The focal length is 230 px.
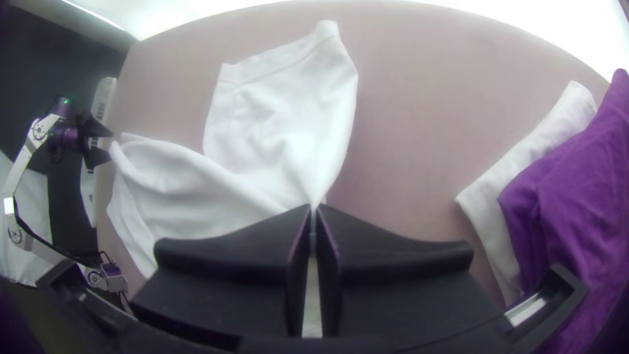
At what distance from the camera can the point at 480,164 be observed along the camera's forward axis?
0.533ft

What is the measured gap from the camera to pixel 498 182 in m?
0.136

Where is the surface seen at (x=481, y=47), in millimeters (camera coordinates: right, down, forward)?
(175, -108, 170)

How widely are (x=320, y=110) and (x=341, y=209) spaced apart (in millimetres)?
95

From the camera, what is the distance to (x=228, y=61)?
11.22 inches

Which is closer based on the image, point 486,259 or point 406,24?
point 486,259

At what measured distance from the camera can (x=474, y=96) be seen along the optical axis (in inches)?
6.73

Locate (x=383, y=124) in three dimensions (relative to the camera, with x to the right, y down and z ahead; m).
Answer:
(0.063, -0.023, 0.200)

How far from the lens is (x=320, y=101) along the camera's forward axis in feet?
0.702

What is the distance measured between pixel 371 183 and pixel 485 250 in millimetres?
127

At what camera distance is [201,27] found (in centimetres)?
33.3

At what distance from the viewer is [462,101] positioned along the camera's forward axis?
0.575 feet

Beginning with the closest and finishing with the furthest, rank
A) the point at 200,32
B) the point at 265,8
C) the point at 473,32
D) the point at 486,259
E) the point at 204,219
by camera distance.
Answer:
the point at 486,259, the point at 473,32, the point at 204,219, the point at 265,8, the point at 200,32

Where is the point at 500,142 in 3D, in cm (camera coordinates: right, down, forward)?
(17.2, -0.7, 15.6)

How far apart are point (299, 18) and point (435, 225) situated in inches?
10.99

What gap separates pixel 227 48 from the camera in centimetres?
29.1

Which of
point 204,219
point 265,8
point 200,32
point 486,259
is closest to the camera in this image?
point 486,259

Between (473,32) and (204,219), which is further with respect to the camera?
(204,219)

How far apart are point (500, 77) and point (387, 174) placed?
0.158m

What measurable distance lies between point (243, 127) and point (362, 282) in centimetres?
22.6

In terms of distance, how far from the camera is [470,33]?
176 millimetres

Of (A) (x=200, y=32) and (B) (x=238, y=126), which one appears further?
(A) (x=200, y=32)

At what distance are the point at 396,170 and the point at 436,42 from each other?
0.139 meters
